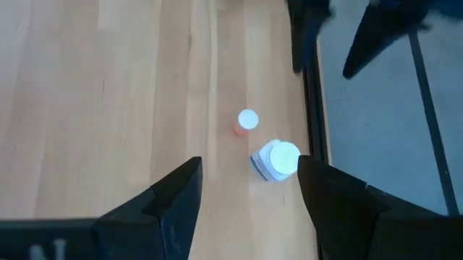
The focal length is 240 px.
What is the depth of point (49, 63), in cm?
34.3
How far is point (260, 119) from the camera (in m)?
0.37
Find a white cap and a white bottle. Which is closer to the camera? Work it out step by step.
White cap: at (248, 118), depth: about 30.6 cm
White bottle: at (275, 159), depth: about 27.7 cm
Comparison: 27.7 < 30.6
Closer: white bottle
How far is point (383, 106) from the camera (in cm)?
138.4
